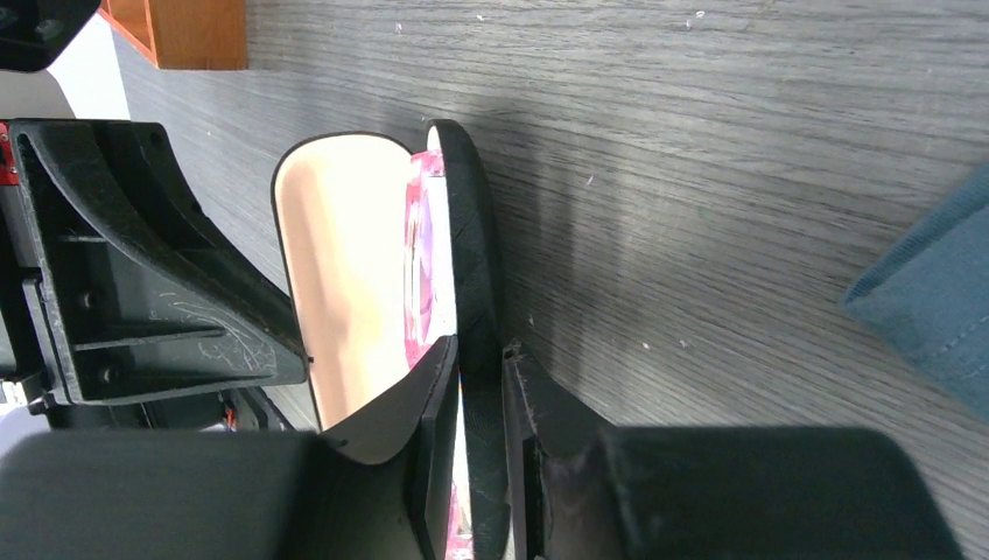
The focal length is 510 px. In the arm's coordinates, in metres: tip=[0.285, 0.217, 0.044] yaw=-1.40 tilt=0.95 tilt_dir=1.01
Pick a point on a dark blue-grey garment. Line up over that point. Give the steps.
Dark blue-grey garment: pixel (918, 298)
Where the gripper would land: (552, 318)
Error right in the image ≈ 0.094 m
Error up in the image ≈ 0.033 m
Image right, in the arm's axes = (cos(yaw), sin(yaw)) = (cos(-1.40), sin(-1.40)) = (0.170, -0.985)
Image up, in the arm's axes = (-sin(yaw), cos(yaw)) = (0.985, 0.170)
Move = error right × image right + error up × image up = 0.094 × (0.170, -0.985) + 0.033 × (0.985, 0.170) = (0.048, -0.087) m
Goal = tip + move = (0.285, 0.217) + (0.048, -0.087) = (0.333, 0.130) m
Length of the move = √(0.048² + (-0.087)²) = 0.099 m
Already lined up (within 0.02 m)? 0.099 ≥ 0.02, so no
